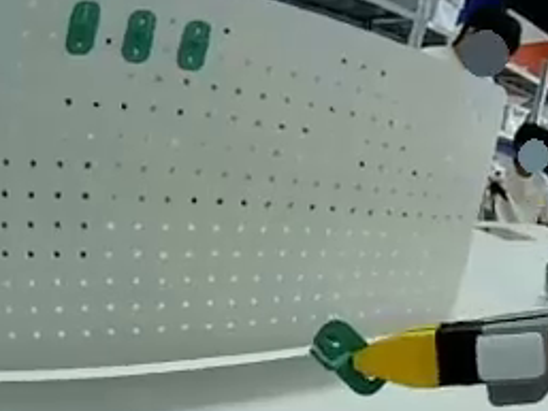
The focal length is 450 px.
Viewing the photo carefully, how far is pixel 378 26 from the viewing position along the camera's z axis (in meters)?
3.061

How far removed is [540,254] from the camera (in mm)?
1273

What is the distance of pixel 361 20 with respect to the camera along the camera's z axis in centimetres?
297.4

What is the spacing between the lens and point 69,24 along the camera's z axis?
0.330 meters

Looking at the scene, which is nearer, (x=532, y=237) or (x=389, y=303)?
(x=389, y=303)

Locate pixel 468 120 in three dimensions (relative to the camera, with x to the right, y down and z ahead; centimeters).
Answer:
(24.4, -11.5, 53.6)

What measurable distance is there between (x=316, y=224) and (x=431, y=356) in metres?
0.301

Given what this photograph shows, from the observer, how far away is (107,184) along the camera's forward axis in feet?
1.250

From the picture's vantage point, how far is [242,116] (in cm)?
41.8

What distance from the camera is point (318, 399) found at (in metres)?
0.428

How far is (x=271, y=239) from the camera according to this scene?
463 mm

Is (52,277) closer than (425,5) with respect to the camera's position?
Yes

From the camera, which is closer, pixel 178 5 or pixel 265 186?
pixel 178 5

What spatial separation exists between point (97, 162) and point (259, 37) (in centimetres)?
18.1

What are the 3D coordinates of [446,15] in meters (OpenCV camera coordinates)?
(1.115, -1.361, 2.798)

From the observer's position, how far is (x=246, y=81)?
1.343 feet

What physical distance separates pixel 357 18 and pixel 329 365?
10.263ft

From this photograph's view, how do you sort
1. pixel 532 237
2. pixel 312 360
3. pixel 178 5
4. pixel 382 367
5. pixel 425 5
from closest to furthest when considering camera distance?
pixel 382 367
pixel 178 5
pixel 312 360
pixel 532 237
pixel 425 5

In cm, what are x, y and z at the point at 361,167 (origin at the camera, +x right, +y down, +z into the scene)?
(9.5, -4.2, 48.7)

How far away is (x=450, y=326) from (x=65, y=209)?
0.326 metres

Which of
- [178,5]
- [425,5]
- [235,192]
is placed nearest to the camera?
[178,5]

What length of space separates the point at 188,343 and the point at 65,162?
0.219m

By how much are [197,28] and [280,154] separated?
148 millimetres
